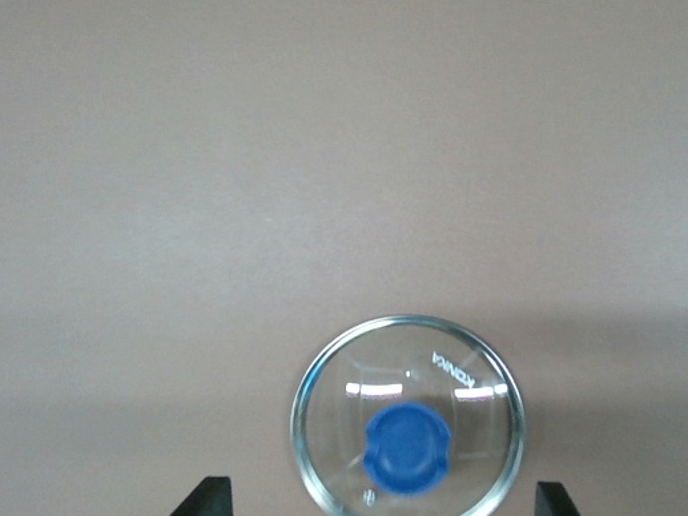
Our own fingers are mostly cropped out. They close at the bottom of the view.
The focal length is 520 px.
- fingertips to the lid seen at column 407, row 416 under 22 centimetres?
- Yes
